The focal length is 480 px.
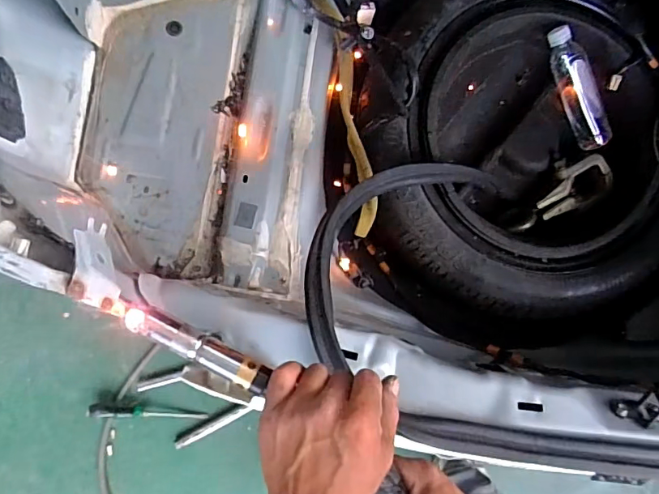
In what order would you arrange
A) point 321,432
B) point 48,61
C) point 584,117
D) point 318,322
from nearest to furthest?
point 321,432
point 318,322
point 48,61
point 584,117

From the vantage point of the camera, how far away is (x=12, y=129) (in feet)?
1.959

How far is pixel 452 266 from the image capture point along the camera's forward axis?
0.698 m

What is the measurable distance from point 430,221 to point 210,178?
329 millimetres

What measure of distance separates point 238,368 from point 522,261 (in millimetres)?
512

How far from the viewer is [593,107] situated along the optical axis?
81.0 cm

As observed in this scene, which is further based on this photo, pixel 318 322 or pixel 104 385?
pixel 104 385

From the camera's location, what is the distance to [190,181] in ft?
2.321

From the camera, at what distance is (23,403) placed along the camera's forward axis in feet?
3.845

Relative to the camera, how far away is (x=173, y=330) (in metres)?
0.365

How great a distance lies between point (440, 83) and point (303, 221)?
29.8 cm

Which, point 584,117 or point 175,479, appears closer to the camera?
point 584,117

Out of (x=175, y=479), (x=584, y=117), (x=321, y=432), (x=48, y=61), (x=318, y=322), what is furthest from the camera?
(x=175, y=479)

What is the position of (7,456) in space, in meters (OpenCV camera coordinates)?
(-0.759, 0.497, 1.166)

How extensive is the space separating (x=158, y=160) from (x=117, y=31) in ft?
0.664

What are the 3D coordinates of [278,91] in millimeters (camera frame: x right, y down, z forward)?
(-73, -228, 710)

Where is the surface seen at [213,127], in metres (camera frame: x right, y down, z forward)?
(-0.169, -0.176, 0.718)

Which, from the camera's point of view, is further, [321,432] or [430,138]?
[430,138]

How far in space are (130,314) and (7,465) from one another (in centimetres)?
110.3

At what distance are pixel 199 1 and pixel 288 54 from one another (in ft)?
0.500

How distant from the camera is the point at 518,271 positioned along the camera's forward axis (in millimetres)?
705

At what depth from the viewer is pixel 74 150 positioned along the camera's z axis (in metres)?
0.703

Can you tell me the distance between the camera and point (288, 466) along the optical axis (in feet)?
1.058
